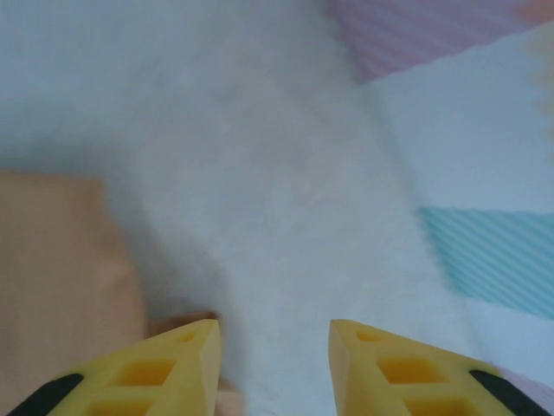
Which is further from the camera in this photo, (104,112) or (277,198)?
(277,198)

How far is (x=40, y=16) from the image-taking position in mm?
108

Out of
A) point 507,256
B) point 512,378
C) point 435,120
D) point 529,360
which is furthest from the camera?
point 512,378

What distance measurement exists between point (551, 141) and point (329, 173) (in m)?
0.09

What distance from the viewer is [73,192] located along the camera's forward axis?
11.7 centimetres

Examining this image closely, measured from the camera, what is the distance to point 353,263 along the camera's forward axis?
0.19 metres

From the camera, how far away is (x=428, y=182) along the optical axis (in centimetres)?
19.8

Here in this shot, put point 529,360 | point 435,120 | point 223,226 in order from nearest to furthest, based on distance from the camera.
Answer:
1. point 223,226
2. point 435,120
3. point 529,360

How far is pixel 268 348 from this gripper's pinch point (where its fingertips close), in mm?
79

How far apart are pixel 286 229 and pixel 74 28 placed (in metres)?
0.11

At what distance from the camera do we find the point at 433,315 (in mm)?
236

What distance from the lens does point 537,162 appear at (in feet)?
0.48

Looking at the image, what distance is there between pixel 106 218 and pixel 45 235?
0.064 feet

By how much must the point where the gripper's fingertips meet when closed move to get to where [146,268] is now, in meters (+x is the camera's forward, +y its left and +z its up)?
(0.039, 0.050, 0.012)

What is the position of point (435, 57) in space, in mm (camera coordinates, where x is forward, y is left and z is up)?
(148, -72, 67)

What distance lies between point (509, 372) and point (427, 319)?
107 mm

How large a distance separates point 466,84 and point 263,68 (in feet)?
0.29

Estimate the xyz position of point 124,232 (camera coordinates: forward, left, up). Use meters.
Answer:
(0.127, 0.055, -0.009)

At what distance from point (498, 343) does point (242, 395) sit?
0.21m

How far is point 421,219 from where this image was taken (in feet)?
0.73

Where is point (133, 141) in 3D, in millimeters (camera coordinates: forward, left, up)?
(126, 52, 25)

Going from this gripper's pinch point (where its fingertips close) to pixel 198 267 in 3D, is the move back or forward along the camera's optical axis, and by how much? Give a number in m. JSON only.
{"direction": "forward", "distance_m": 0.050}

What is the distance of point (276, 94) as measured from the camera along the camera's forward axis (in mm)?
156

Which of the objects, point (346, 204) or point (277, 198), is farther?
point (346, 204)

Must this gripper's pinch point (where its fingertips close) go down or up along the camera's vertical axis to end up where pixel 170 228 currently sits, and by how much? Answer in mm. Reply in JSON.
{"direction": "up", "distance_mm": 28}

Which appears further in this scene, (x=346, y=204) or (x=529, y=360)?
(x=529, y=360)

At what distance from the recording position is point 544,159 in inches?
5.71
